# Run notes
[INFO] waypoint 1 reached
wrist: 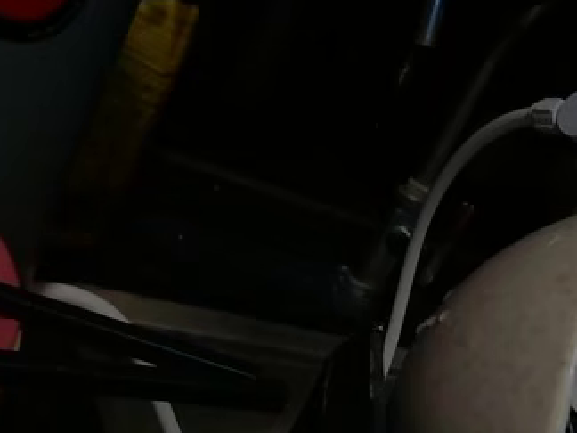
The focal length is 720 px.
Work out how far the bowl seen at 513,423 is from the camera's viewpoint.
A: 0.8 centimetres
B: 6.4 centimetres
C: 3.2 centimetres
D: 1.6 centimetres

B

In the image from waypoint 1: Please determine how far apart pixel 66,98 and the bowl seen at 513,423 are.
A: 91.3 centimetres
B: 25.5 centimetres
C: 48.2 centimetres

B

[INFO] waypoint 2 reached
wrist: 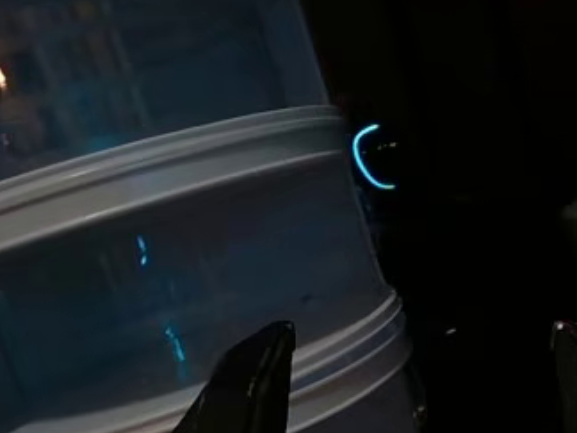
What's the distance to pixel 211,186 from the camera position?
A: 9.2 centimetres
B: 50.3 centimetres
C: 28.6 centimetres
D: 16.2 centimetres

C

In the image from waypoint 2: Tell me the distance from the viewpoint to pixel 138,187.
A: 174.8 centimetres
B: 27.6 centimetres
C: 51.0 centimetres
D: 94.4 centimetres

B

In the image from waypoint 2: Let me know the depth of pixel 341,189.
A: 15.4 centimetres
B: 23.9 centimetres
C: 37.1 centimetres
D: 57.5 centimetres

C

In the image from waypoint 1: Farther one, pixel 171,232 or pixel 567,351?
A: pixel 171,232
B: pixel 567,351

A

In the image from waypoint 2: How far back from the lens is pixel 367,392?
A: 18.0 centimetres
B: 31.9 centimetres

B

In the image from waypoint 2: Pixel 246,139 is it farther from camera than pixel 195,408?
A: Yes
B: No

A

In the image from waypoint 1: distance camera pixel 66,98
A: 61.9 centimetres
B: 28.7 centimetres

B

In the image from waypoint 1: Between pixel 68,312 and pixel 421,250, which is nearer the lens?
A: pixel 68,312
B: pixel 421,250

A

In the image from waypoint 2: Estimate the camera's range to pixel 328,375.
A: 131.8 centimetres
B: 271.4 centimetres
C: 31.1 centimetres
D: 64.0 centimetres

C

